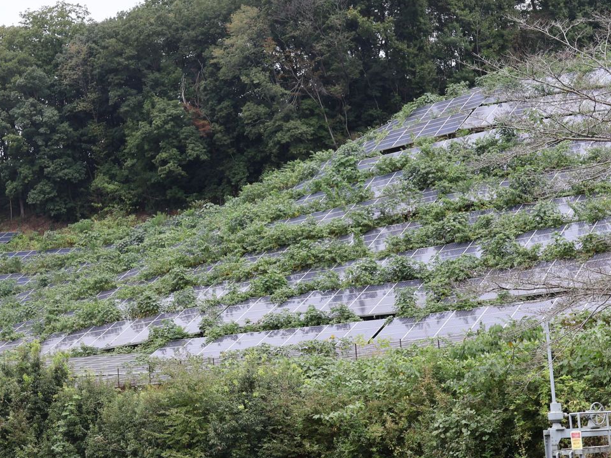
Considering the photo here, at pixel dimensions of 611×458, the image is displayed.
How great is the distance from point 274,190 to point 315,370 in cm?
2374

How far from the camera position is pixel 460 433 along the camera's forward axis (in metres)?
17.0

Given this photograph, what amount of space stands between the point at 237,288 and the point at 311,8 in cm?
2442

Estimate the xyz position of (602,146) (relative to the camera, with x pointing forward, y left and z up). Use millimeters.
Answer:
(17522, -5856, 1632)

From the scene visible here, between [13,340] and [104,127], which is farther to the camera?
[104,127]

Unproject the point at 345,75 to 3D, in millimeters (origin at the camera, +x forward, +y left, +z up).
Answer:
(51793, -2331, 8948)

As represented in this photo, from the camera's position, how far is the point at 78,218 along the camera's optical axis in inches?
2267

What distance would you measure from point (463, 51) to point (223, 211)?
17.8m

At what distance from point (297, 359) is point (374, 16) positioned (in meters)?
34.7

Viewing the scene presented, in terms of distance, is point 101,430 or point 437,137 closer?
point 101,430

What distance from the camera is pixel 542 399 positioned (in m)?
16.4

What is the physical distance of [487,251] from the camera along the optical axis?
2698cm

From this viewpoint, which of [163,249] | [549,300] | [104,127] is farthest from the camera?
[104,127]

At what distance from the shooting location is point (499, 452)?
55.8ft

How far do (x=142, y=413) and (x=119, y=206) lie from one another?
115 ft

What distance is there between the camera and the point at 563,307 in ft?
40.9

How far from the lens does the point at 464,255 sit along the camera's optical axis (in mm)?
27727

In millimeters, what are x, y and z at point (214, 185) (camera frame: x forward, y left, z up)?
(53086, 5379, 2571)

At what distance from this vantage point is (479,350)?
18.2m

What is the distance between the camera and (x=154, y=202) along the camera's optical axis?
5430 centimetres

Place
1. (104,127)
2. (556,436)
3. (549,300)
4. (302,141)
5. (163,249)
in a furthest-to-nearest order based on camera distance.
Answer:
(104,127) > (302,141) > (163,249) > (549,300) > (556,436)

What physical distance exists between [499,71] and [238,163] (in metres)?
37.2
